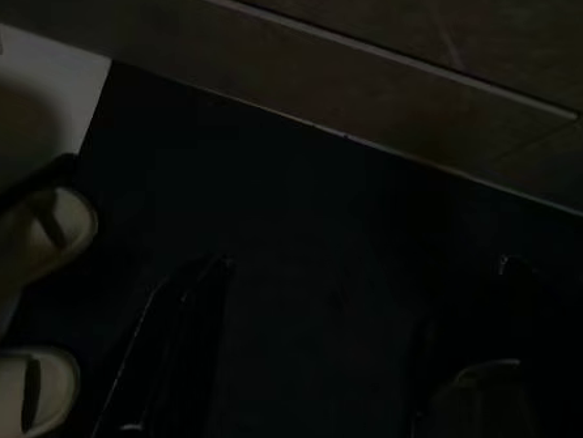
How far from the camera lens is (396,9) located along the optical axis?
1.071 ft

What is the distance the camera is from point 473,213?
670mm

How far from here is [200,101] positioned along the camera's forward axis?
685 mm

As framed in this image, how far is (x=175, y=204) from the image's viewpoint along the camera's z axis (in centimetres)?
67.7

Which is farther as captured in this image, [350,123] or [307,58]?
[350,123]

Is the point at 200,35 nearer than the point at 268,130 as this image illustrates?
Yes

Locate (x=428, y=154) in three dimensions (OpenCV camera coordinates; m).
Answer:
(0.162, -0.077, 0.626)

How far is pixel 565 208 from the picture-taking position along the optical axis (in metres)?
0.667

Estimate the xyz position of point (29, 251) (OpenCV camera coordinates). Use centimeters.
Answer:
(-29.9, 3.7, 62.7)

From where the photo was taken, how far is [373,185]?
679mm

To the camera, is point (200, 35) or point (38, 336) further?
point (38, 336)

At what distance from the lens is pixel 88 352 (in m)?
0.649

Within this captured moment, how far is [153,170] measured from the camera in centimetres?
67.9

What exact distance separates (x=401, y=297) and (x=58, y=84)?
50.9cm

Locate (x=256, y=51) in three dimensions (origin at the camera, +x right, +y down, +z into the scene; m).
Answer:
(-0.032, -0.153, 0.488)

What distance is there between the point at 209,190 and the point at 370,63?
1.041 ft

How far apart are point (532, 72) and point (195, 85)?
0.437 metres

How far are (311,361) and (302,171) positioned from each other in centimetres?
23.7

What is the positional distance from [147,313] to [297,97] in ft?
1.695

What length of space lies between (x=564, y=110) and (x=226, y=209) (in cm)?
41.2

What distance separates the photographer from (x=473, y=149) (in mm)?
546
